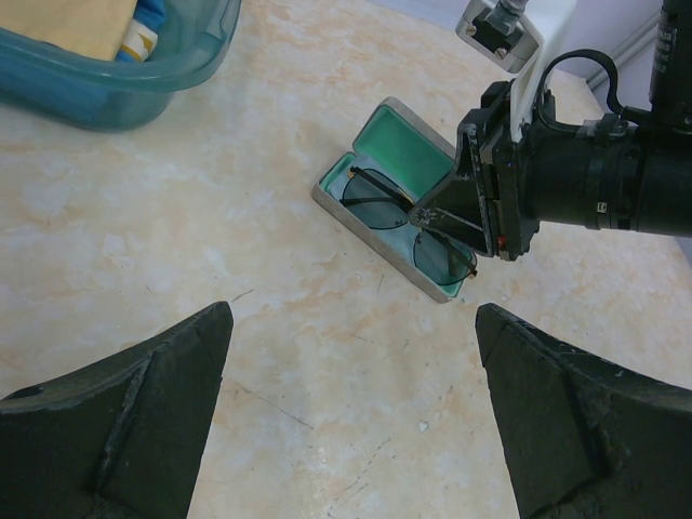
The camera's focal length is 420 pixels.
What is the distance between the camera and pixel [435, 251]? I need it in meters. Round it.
0.40m.
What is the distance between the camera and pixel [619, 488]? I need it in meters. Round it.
0.07m.
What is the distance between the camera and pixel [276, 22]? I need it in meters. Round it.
0.46m.
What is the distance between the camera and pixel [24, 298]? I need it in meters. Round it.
0.24m.
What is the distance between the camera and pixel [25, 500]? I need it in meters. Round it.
0.06m.
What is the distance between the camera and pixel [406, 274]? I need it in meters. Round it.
0.38m.
